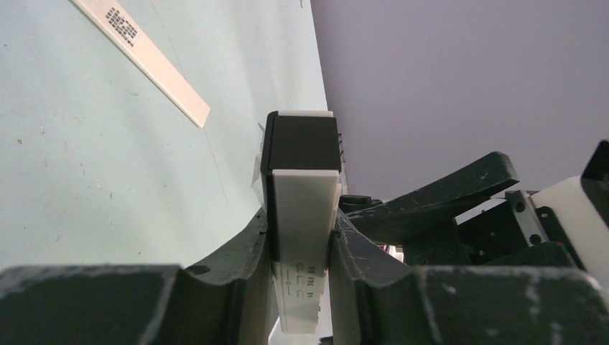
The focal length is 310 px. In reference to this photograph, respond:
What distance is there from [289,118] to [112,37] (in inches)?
8.47

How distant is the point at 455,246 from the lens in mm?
198

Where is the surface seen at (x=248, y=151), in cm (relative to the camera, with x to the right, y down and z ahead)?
(-7.9, -2.9, 41.5)

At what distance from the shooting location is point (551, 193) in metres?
0.168

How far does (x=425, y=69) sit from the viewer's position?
681mm

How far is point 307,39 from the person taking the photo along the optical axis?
0.625m

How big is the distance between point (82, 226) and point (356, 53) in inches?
25.51

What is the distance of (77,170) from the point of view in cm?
21.4

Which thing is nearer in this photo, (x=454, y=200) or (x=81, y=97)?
(x=454, y=200)

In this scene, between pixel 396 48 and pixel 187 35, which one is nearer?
pixel 187 35

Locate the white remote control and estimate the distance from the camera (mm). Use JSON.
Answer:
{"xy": [301, 205], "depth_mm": 100}

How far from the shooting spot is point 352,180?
0.870m

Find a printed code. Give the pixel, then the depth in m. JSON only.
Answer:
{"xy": [122, 27], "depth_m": 0.244}

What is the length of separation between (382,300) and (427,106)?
2.433 ft

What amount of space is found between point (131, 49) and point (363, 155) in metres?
0.647

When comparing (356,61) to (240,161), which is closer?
(240,161)

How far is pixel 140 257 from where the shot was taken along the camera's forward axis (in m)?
0.258

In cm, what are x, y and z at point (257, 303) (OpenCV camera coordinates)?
(-1.3, 3.3, 7.8)

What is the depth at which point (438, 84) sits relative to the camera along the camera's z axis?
687mm
